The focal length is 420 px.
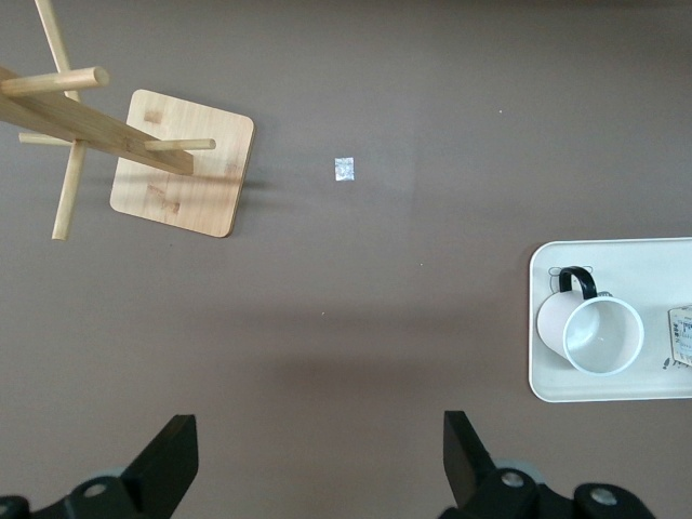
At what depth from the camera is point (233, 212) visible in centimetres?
54.7

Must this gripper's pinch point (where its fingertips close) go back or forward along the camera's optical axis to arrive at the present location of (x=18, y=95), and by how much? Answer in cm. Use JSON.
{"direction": "forward", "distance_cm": 8.0}

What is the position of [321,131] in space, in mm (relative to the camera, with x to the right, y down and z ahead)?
(-36, -173, 544)

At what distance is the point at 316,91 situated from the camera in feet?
1.77

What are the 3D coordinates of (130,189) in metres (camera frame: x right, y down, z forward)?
(-0.287, -0.098, 0.546)

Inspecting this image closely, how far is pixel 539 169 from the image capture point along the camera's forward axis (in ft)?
1.80

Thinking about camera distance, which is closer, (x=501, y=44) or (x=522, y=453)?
(x=501, y=44)

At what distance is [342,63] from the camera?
538 millimetres

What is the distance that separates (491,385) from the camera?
0.57 metres

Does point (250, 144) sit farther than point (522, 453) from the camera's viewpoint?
No

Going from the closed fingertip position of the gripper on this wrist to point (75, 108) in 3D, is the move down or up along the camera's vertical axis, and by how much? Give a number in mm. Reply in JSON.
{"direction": "up", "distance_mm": 174}

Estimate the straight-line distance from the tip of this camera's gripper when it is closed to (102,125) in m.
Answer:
0.31

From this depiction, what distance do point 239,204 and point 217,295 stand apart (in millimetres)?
125

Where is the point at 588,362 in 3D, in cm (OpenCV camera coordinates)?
(29.8, 12.3, 51.7)

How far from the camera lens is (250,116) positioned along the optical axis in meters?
0.54

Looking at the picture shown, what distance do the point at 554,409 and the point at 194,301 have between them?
513mm

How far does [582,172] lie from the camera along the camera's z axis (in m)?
0.55

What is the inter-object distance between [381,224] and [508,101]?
0.754ft

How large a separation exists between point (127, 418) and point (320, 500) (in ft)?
0.95

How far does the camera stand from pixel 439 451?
57.5 cm

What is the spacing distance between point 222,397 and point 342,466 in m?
0.19

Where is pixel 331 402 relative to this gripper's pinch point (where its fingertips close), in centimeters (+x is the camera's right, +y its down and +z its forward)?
(-1.4, 12.7, 40.7)

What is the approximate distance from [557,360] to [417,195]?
293mm

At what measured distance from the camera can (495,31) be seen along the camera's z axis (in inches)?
21.04
